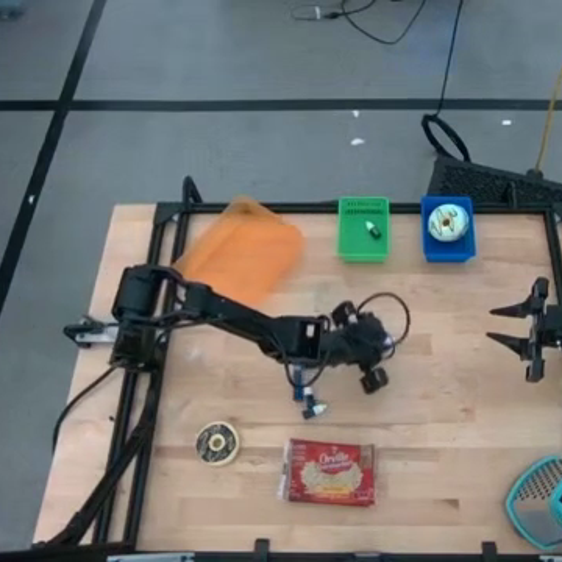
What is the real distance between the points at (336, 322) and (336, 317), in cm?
0.9
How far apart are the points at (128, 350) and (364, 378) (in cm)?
42.7
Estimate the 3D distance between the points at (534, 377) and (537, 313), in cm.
12.2
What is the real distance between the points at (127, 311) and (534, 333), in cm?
65.5
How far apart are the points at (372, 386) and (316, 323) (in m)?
0.165
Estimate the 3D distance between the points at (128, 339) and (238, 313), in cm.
24.0
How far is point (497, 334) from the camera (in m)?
0.866
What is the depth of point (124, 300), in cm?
68.1
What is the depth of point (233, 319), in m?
0.741
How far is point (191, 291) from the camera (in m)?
0.707
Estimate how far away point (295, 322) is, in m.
0.830
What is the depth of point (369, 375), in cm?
91.7
